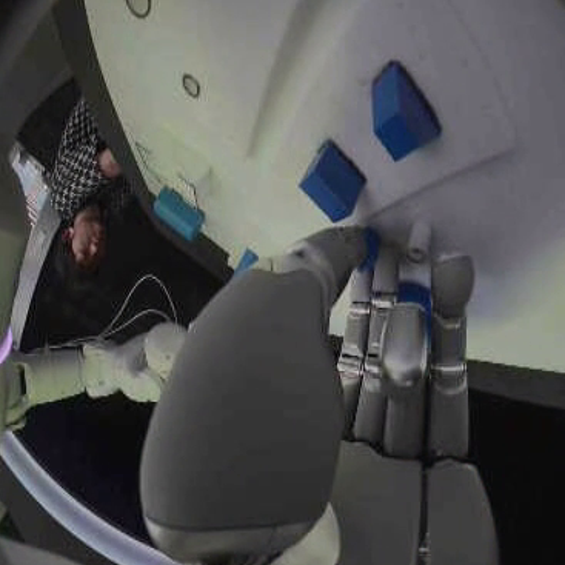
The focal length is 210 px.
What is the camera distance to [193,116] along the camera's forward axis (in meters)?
0.108

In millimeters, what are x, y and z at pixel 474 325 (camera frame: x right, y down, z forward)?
(134, 20, 105)

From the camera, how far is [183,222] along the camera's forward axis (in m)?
0.241

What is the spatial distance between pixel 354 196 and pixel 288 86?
45 mm

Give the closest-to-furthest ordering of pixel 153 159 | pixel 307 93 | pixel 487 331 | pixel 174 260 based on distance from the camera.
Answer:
pixel 307 93, pixel 487 331, pixel 153 159, pixel 174 260

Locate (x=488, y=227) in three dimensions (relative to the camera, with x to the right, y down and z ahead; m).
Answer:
(0.083, -0.022, 0.059)

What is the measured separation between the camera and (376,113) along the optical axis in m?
0.048

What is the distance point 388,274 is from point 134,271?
73.8 cm

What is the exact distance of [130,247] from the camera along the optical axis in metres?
0.603

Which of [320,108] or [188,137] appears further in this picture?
[188,137]

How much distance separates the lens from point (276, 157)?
0.109m

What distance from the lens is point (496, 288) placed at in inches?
2.89

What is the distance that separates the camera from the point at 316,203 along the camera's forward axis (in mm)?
87

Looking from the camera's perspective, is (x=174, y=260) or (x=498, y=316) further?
(x=174, y=260)

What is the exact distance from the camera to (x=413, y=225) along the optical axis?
3.41 inches

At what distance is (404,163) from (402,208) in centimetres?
2.2

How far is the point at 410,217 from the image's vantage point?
86mm

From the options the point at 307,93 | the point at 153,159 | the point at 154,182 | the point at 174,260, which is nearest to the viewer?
the point at 307,93

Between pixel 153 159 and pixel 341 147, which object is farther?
pixel 153 159

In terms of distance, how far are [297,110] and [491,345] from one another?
181 millimetres

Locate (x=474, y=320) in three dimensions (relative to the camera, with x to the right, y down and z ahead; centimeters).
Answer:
(12.9, 1.7, 10.2)

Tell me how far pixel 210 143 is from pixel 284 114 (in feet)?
0.212
